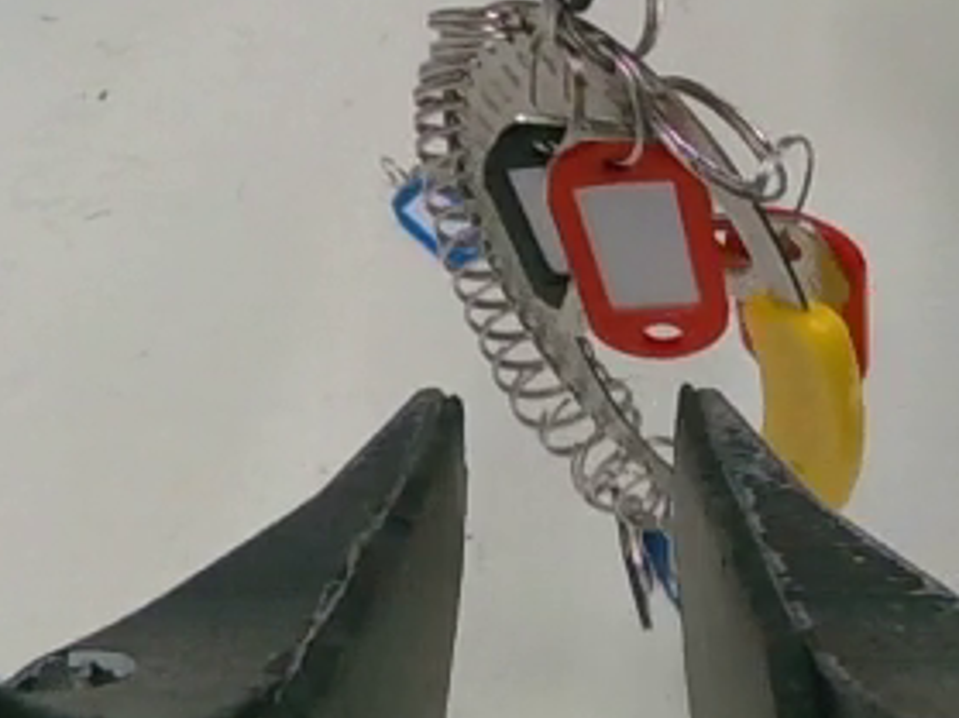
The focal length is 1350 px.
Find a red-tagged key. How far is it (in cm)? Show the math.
Position in the image: (647, 266)
Endpoints: (568, 263), (710, 233)
Span in the image = √((710 − 568)² + (263 − 233)²) = 145 px
Real span ≈ 2.1 cm
Distance = focal length × real span / span in the image = 1350 × 2.1 / 145 = 19.6 cm
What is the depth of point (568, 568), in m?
0.411
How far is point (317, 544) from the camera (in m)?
0.098
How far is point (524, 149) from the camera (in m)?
0.185
